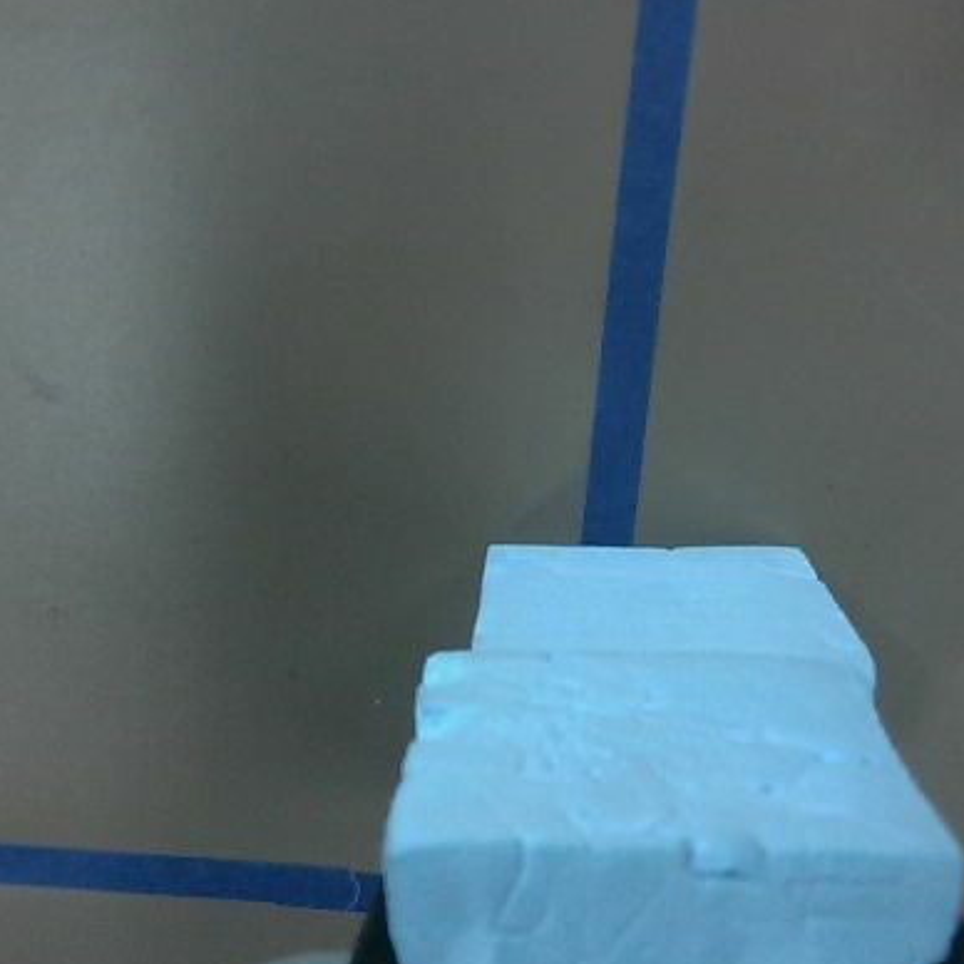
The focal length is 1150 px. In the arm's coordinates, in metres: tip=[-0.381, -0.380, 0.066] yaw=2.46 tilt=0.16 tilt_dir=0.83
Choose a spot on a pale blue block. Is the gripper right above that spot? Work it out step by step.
Pale blue block: at (672, 863)
Where the gripper would land: (642, 880)
Offset right in the image ≈ 0.002 m
Offset up in the image ≈ 0.022 m
Image right, in the arm's axes = (cos(yaw), sin(yaw)) = (cos(2.46), sin(2.46)) = (-0.777, 0.630)
Image up, in the arm's axes = (-sin(yaw), cos(yaw)) = (-0.630, -0.777)
Move = offset right · image right + offset up · image up = 0.002 · (-0.777, 0.630) + 0.022 · (-0.630, -0.777) = (-0.015, -0.016) m
New position = tip + move = (-0.381, -0.380) + (-0.015, -0.016) = (-0.396, -0.396) m
Length of the move = √((-0.015)² + (-0.016)²) = 0.022 m
Lined up (within 0.02 m)? 0.022 ≥ 0.02, so no
